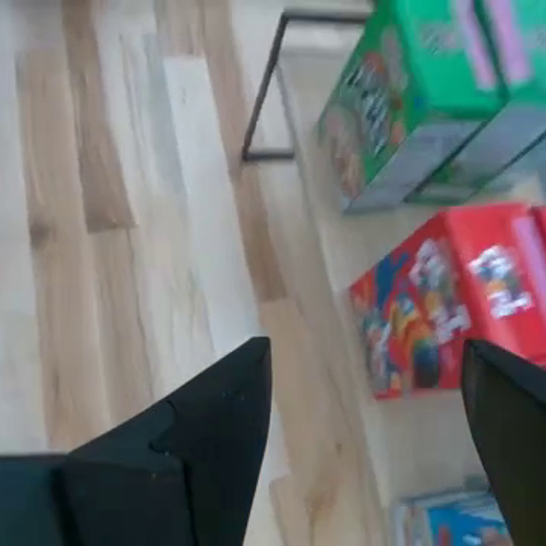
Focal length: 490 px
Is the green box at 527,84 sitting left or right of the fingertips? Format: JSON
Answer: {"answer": "right"}
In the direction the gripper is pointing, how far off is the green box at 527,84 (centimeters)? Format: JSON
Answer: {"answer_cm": 16.2}
